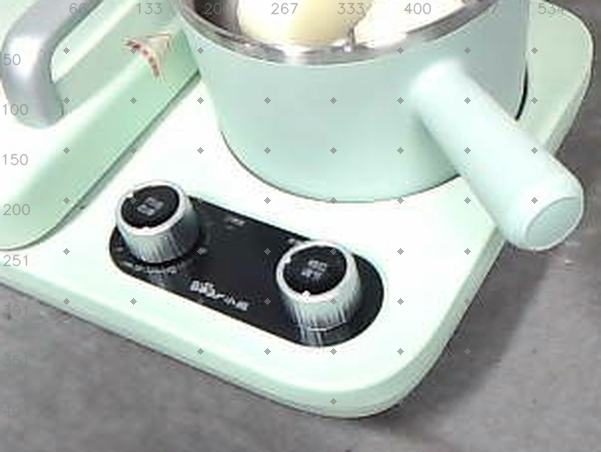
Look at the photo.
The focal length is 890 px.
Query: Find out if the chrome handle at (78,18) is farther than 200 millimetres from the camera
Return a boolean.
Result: true
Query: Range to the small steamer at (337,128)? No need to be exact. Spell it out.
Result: three hundred seventy-four millimetres
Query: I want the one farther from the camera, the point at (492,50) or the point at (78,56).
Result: the point at (78,56)
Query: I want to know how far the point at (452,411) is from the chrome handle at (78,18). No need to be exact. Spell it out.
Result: two hundred forty-four millimetres
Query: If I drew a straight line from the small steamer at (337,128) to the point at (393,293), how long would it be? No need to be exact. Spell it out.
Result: seventy-two millimetres
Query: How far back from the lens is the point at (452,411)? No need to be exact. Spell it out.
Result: three hundred ninety-one millimetres
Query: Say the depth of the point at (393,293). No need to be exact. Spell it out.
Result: three hundred seventy-one millimetres
